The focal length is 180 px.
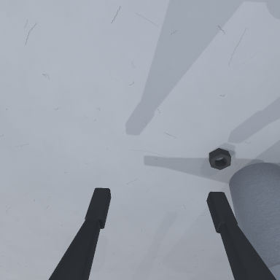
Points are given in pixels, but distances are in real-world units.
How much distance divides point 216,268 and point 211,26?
34.4 cm

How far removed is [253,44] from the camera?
0.107 meters

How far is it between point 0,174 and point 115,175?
0.125 m

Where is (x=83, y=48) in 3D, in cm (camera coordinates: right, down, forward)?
(-3.6, -5.9, 11.8)

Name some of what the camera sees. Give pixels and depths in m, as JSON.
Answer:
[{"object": "nut", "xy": [219, 162], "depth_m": 0.159}]

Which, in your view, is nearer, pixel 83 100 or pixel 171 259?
pixel 83 100

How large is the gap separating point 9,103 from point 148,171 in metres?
0.130

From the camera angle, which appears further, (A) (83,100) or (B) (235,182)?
(B) (235,182)

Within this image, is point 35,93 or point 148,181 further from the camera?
point 148,181

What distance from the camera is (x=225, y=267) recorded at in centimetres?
28.8

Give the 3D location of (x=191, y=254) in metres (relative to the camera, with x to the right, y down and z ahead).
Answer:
(0.077, 0.171, 0.270)

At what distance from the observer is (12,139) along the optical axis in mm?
169

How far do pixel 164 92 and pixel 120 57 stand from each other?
3.8 centimetres

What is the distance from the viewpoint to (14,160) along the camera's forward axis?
0.609ft

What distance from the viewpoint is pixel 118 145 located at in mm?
162

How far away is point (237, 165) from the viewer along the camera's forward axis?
0.163m

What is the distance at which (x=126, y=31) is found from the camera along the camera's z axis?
11.0cm

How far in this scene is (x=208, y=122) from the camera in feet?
0.460
